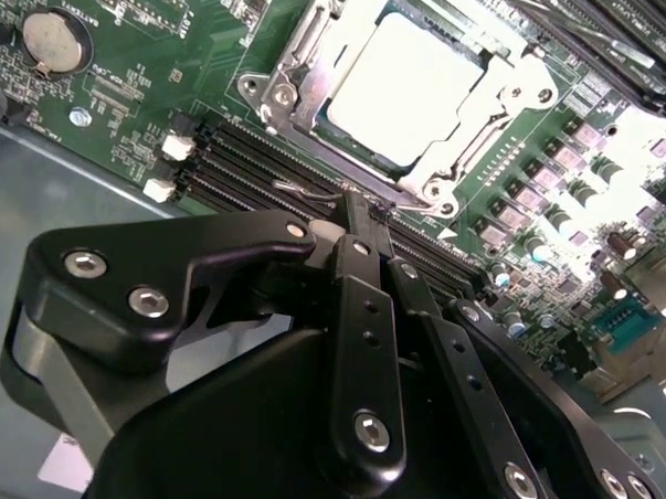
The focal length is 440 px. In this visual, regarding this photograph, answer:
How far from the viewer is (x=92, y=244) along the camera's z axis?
0.245 feet

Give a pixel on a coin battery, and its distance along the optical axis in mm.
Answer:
(52, 42), 150 mm

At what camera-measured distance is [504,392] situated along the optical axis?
0.102 meters

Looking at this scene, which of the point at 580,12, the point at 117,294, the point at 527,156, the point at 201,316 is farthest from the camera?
the point at 527,156

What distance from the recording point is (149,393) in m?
0.068

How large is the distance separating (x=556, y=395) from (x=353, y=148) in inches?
4.41

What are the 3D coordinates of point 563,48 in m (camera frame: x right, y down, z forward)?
(0.081, -0.071, 0.152)

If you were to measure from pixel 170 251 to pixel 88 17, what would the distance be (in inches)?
4.73

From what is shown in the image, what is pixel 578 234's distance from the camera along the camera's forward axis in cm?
19.1

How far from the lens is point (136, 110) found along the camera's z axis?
16.8 centimetres

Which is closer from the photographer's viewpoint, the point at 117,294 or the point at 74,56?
the point at 117,294

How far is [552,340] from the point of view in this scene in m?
0.227

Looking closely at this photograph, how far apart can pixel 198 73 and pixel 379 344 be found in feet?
0.420

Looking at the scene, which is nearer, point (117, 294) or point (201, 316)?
point (117, 294)

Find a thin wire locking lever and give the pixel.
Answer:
(288, 186)

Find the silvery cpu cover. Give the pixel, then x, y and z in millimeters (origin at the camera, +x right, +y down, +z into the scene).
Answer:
[504, 105], at (62, -53, 159)

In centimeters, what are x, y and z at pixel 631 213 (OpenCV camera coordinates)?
(12.8, -1.5, 18.7)

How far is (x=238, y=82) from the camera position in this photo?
0.161m

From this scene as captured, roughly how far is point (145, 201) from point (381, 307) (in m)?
0.130

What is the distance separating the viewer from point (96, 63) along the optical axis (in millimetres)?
159
